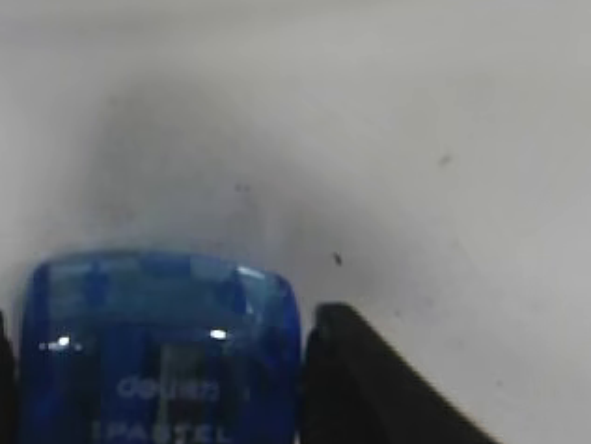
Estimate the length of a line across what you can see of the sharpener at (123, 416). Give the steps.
Physical span ≈ 3.4 cm
Endpoints: (19, 416), (297, 416)
Span in the image = 297 − 19 = 278 px
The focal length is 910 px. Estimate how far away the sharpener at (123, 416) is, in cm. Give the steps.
Distance from the camera = focal length × physical span ÷ span in the image = 910 × 3.4 ÷ 278 = 11.1 cm
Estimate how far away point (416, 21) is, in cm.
12.6
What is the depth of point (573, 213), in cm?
13.0
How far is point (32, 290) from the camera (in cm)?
11.7
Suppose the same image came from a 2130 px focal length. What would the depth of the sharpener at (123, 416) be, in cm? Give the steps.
Distance from the camera = focal length × physical span ÷ span in the image = 2130 × 3.4 ÷ 278 = 26.1 cm
